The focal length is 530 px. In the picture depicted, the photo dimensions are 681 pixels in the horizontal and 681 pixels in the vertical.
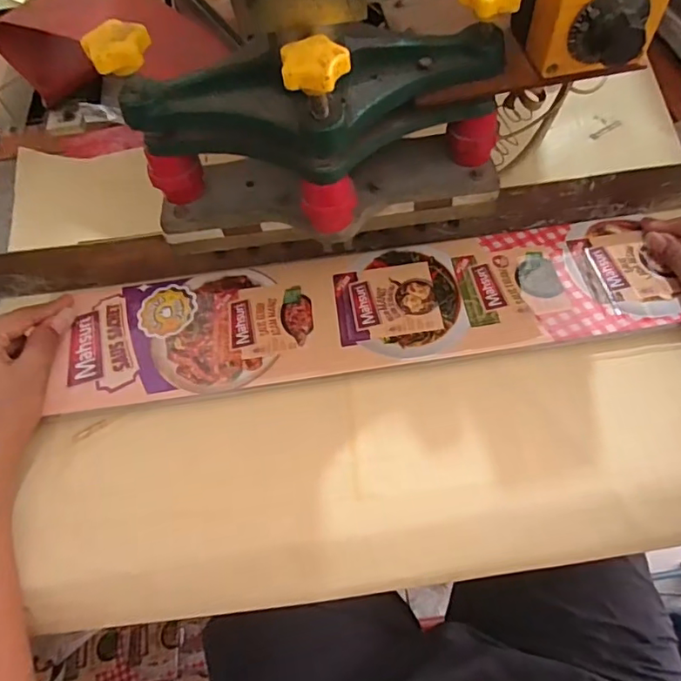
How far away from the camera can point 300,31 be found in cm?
29.3

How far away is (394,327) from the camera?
44.5 centimetres

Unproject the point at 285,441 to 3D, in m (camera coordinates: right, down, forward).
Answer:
(-0.042, 0.078, 0.413)

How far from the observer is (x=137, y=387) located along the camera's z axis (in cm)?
44.3

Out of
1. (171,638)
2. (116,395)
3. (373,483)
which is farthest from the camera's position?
(171,638)

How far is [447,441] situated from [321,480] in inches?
3.92

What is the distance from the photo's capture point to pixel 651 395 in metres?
0.404

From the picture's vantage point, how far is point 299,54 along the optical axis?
0.271 meters

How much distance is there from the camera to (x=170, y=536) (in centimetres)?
40.8

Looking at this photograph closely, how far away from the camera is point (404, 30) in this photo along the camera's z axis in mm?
370

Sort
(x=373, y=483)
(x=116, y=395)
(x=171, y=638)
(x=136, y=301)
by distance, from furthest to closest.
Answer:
1. (x=171, y=638)
2. (x=136, y=301)
3. (x=116, y=395)
4. (x=373, y=483)

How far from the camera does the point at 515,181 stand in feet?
1.646

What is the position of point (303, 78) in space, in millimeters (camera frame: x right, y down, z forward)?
(-19, -137, 270)

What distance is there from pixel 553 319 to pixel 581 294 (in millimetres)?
38

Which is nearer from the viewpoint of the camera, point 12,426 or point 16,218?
point 12,426

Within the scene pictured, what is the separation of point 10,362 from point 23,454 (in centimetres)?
7.1

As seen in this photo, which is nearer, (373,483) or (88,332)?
(373,483)

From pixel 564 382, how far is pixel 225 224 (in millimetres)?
293

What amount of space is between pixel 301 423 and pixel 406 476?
0.293 feet

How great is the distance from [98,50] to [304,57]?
0.120m

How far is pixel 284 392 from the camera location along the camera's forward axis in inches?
16.76

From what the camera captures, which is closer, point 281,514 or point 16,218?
point 281,514

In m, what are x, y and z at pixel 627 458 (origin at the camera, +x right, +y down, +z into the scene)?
(0.215, 0.088, 0.392)
